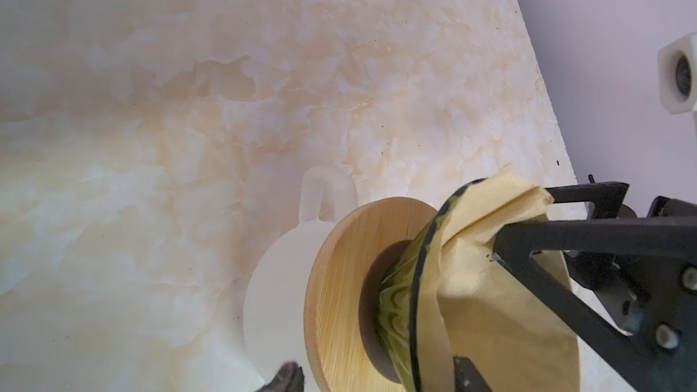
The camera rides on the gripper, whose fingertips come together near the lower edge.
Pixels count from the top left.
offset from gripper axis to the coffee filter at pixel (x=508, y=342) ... 6.0 cm right and 3.5 cm down
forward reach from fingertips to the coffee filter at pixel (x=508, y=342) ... 4.2 cm
